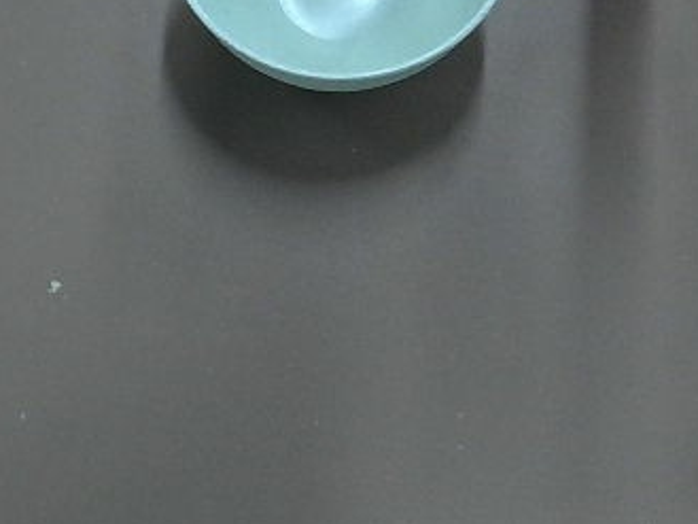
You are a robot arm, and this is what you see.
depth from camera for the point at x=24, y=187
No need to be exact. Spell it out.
forty centimetres
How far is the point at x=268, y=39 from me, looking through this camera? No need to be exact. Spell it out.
thirty-nine centimetres
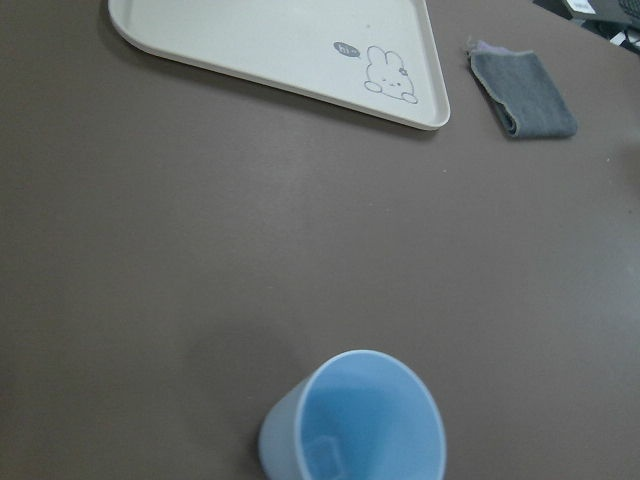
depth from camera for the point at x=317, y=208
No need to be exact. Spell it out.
thirty-five centimetres
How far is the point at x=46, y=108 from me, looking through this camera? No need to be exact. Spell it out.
thirty centimetres
